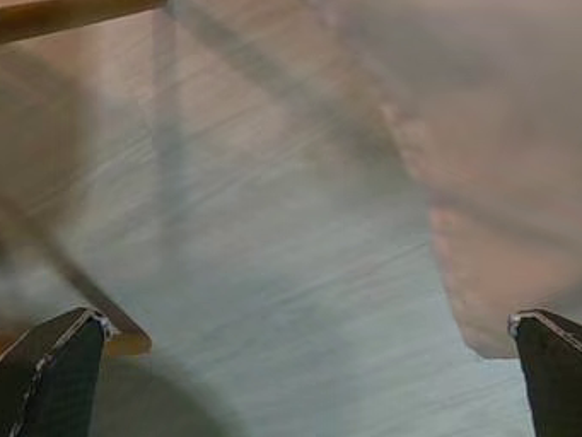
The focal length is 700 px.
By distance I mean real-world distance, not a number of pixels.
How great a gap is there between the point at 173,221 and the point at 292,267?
123mm

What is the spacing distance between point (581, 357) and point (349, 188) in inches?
20.63

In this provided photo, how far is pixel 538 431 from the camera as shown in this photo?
0.346ft

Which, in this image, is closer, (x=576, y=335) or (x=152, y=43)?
(x=576, y=335)

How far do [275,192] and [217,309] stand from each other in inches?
5.50

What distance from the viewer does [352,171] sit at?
0.610 m

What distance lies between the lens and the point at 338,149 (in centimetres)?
60.7

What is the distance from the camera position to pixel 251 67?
0.616 m

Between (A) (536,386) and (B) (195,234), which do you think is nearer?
(A) (536,386)

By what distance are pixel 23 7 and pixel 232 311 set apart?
339 mm

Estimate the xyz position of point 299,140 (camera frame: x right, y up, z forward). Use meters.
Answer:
(0.007, 0.067, 0.613)

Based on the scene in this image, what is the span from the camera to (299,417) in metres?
0.705

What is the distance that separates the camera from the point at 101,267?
69.5 centimetres

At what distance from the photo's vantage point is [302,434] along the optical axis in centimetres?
70.9

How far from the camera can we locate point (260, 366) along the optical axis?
0.701 m

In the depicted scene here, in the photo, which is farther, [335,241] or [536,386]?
[335,241]

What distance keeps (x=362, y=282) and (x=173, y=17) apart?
296mm

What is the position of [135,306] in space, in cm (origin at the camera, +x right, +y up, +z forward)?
(-15.8, -9.0, 70.0)

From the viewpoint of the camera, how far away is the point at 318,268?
64.6 cm

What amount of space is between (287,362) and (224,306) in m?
0.085

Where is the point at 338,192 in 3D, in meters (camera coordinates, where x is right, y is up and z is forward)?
(0.042, 0.023, 0.617)
